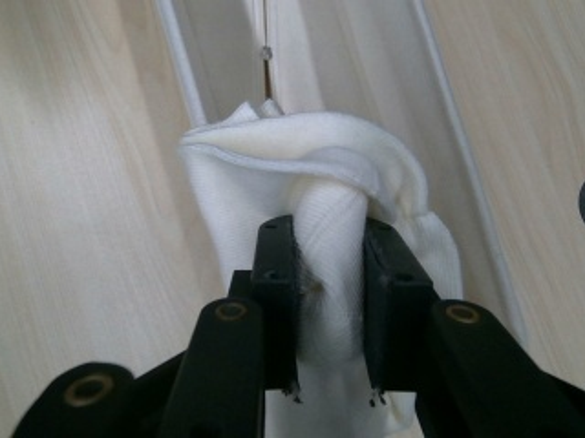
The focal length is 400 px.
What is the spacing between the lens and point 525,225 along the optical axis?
265 millimetres

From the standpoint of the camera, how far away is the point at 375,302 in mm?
81

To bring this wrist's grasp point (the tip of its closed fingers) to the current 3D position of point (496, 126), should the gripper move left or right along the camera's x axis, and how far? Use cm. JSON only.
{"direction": "right", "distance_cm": 13.0}

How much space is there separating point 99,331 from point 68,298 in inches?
1.12

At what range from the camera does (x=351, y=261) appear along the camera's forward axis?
3.63 inches

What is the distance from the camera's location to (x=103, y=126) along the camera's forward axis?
0.25 metres

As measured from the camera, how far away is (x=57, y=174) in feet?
0.82

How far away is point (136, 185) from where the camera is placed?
252 mm

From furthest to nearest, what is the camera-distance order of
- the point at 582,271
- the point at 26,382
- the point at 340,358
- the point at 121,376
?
1. the point at 582,271
2. the point at 26,382
3. the point at 340,358
4. the point at 121,376

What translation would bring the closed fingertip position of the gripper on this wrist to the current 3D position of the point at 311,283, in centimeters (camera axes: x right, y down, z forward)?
(-0.2, 0.9, -2.0)

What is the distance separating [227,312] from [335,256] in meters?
0.03

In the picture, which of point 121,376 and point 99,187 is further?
point 99,187

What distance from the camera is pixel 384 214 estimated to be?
0.344 feet

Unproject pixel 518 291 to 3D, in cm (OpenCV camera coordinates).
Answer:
(14.8, 4.7, 26.2)

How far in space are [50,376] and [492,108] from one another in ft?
1.10

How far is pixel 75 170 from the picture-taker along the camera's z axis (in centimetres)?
25.1

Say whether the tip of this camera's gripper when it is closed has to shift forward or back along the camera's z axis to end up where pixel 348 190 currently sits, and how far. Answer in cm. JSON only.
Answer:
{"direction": "back", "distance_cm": 1.8}

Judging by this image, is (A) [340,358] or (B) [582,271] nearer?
(A) [340,358]

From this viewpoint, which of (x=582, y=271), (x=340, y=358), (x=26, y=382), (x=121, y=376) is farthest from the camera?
(x=582, y=271)

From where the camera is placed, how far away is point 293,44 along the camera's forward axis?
0.815 feet

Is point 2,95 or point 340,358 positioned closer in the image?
point 340,358

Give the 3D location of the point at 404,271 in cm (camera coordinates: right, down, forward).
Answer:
(2.2, 1.0, 7.7)

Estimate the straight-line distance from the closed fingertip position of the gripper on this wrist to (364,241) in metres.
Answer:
0.02

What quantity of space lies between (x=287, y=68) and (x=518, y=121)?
15.9 centimetres

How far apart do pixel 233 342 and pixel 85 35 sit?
274 millimetres

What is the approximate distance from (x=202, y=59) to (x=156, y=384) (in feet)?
0.75

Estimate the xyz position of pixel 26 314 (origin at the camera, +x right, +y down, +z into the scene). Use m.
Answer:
(-0.166, 0.060, 0.243)
